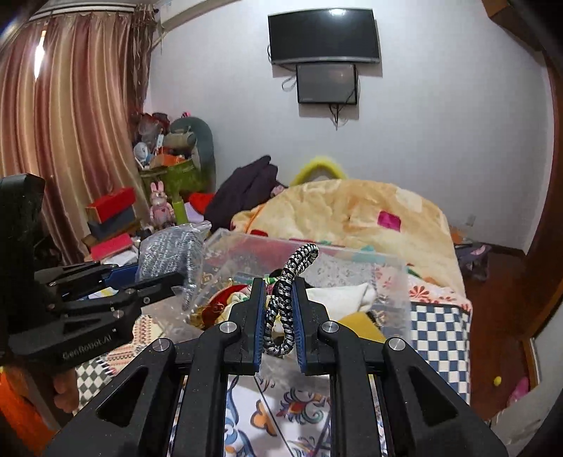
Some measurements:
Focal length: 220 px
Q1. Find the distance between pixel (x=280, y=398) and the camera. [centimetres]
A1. 17.2cm

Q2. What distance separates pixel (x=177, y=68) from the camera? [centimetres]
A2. 141.6cm

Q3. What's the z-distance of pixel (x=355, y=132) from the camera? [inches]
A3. 51.2in

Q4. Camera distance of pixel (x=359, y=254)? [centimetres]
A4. 24.8cm

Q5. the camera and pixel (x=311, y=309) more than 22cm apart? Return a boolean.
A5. False

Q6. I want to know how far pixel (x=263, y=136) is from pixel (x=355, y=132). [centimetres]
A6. 68.7cm

